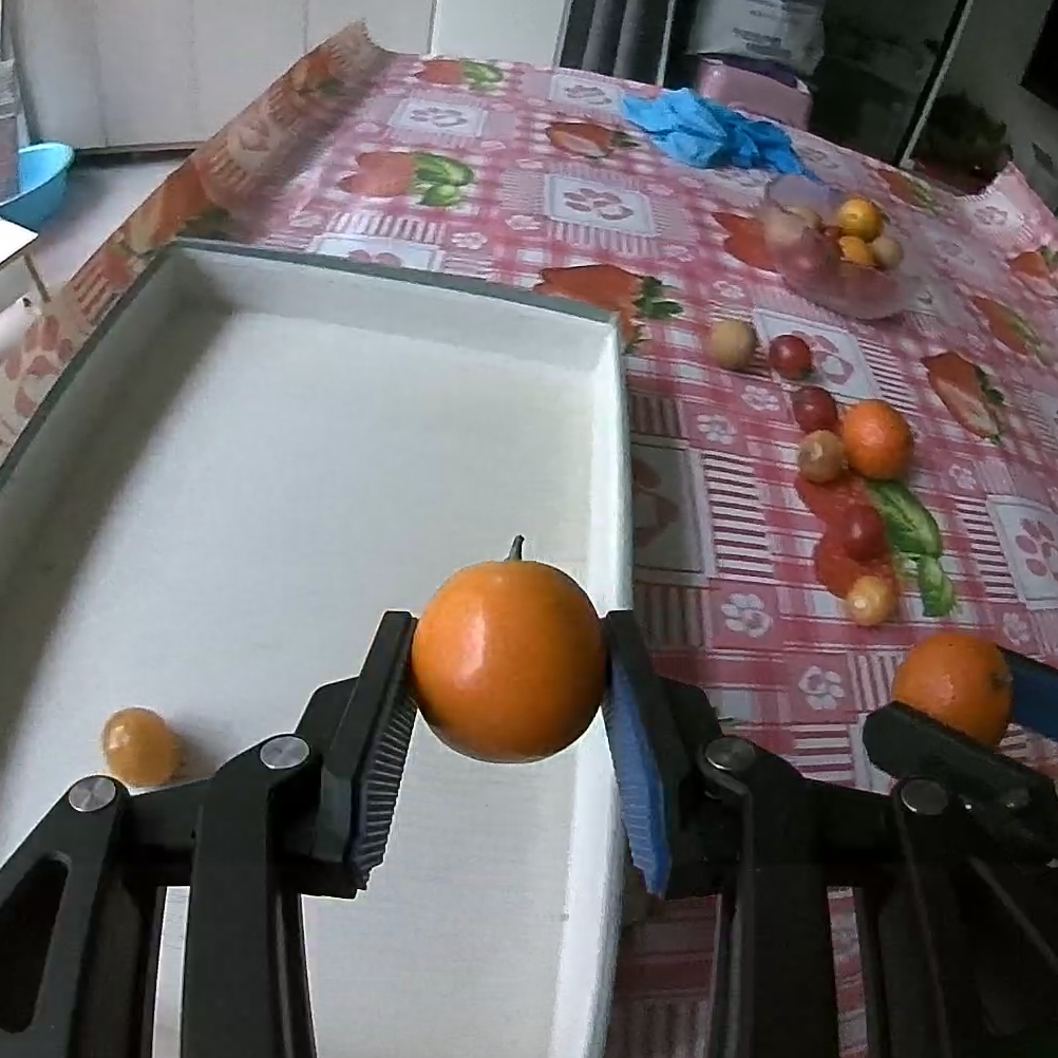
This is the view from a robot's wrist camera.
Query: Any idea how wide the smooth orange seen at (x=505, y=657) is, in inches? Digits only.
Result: 1.3
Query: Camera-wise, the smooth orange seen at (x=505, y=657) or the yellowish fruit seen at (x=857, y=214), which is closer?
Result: smooth orange
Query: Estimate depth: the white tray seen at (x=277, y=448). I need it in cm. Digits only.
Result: 24.0
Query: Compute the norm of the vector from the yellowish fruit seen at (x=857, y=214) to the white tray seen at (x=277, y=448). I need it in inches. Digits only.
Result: 15.5
